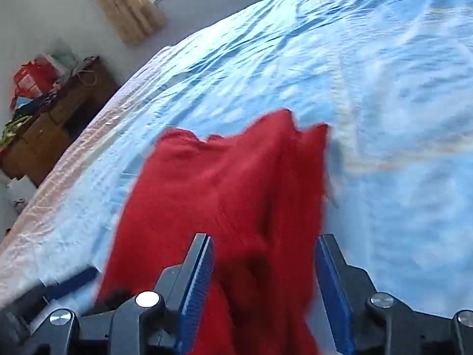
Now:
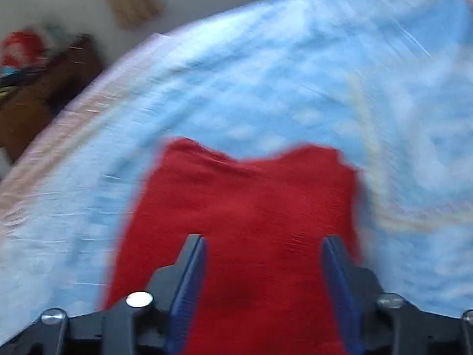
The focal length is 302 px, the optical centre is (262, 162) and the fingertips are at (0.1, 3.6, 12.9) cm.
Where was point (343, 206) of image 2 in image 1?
[315, 161]
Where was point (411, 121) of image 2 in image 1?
[382, 79]
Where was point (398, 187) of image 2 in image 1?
[366, 137]
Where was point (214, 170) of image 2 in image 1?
[197, 150]
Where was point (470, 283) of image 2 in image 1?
[437, 212]
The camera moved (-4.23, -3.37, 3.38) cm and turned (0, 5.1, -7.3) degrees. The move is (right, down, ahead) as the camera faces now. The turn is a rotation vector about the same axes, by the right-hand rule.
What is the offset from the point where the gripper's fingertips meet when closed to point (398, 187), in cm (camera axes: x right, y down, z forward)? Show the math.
Same point in image 1: (366, 137)
Lens distortion: too large to triangulate
Estimated depth ≈ 23.8 cm
Right of the camera ≈ 11.6 cm
Down from the camera ≈ 2.1 cm
From the fingertips = (right, down, depth) − fingertips = (11.6, 2.1, 23.8) − (0.1, 3.6, 12.9) = (11.5, -1.5, 10.9) cm
Between the fingers? no
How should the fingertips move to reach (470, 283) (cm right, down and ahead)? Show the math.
Same point in image 1: (437, 212)
Lens distortion: too large to triangulate
Estimated depth ≈ 15.3 cm
Right of the camera ≈ 13.8 cm
Down from the camera ≈ 8.0 cm
From the fingertips = (right, down, depth) − fingertips = (13.8, 8.0, 15.3) − (0.1, 3.6, 12.9) = (13.7, 4.4, 2.4) cm
Between the fingers? no
